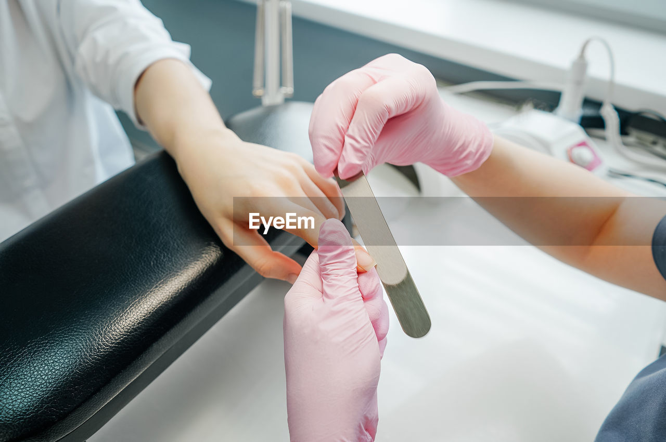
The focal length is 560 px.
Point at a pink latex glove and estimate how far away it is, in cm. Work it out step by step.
Location: (333, 343)
Edge pixels: (332, 439), (335, 219)
Size in the image = √((335 − 332)² + (439 − 219)²) = 220 px
True size ≈ 17.7 cm
Distance from the camera = focal length × true size ÷ size in the image = 560 × 17.7 ÷ 220 = 45.1 cm
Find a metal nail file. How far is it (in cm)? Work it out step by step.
Location: (385, 256)
Edge pixels: (336, 171), (423, 335)
Size in the image = √((423 − 336)² + (335 − 171)²) = 186 px
True size ≈ 15.2 cm
Distance from the camera = focal length × true size ÷ size in the image = 560 × 15.2 ÷ 186 = 45.8 cm
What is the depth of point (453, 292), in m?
0.64
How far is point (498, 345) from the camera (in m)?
0.58
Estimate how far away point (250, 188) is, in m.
0.54
